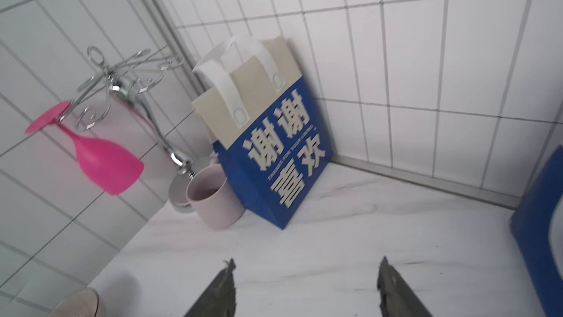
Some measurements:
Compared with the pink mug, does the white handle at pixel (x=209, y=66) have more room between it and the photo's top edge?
no
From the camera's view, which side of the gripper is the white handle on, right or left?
left
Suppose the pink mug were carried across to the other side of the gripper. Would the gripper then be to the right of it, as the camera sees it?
no
